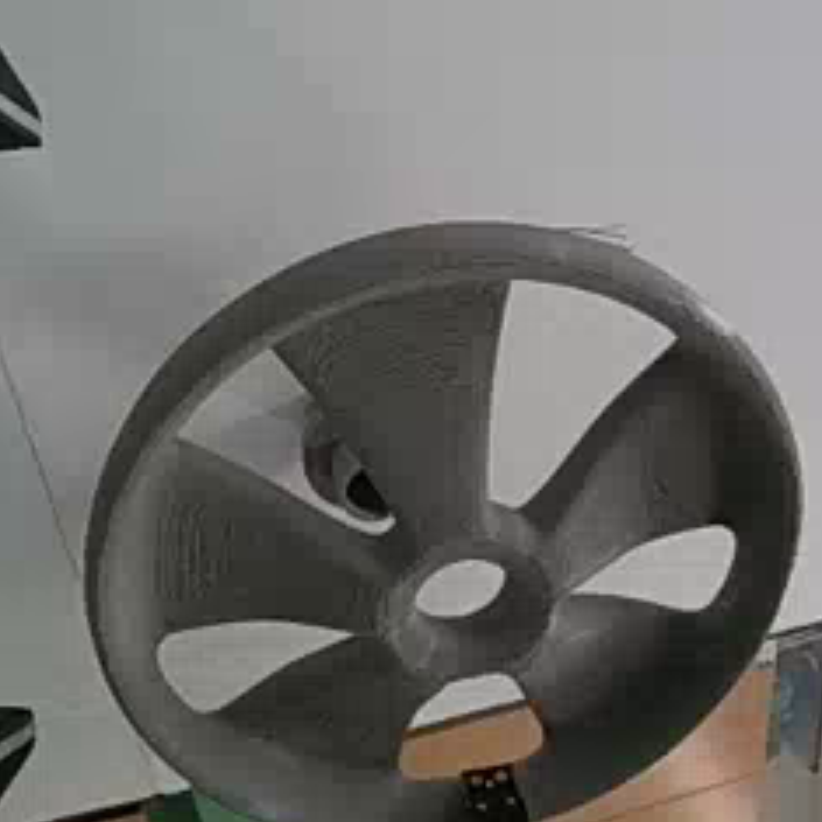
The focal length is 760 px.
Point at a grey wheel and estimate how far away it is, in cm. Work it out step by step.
Pixel: (215, 550)
Opposite edges: (89, 531), (795, 531)
Apparent size = 795 - 89 = 706 px
Real size: about 27.9 cm
Depth = focal length * real size / apparent size = 760 * 27.9 / 706 = 30.0 cm
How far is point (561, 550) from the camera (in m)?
0.307
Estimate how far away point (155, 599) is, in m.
0.305
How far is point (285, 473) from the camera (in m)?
0.511
